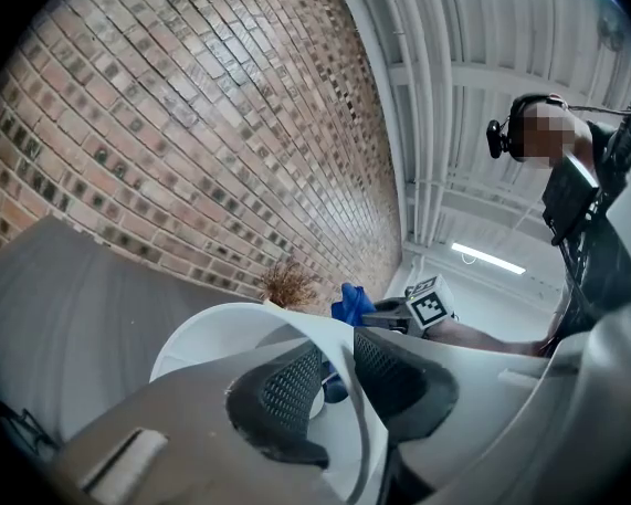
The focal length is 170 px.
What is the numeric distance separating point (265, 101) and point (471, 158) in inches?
85.80

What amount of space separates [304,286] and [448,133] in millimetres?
1663

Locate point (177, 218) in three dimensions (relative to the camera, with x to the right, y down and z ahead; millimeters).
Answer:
(-477, -112, 488)

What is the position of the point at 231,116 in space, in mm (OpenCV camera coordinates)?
(-311, -478, 466)

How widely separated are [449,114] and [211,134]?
1601 mm

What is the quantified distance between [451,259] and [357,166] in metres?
2.692

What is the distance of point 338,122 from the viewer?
81.1 cm

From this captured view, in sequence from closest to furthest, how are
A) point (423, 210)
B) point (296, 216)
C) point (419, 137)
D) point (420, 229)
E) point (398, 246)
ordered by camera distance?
point (296, 216), point (419, 137), point (423, 210), point (420, 229), point (398, 246)

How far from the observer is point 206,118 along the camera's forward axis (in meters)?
0.415

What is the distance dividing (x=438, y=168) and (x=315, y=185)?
1.472 m

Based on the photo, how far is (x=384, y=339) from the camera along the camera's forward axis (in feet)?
0.277

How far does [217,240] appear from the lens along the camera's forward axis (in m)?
0.626

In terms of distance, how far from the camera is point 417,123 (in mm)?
1061

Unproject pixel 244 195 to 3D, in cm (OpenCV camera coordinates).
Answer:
(-29.0, -23.0, 63.8)

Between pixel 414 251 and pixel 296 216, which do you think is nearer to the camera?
pixel 296 216

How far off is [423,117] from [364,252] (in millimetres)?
1402

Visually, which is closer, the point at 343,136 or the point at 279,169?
the point at 279,169

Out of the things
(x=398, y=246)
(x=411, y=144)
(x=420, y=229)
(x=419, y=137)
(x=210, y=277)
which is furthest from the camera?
(x=398, y=246)

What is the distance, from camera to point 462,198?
1.711 meters

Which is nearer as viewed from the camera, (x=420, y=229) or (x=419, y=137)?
(x=419, y=137)

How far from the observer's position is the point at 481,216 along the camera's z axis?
1.530 metres

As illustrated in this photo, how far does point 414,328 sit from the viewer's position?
27.5 cm

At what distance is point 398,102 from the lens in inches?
49.31
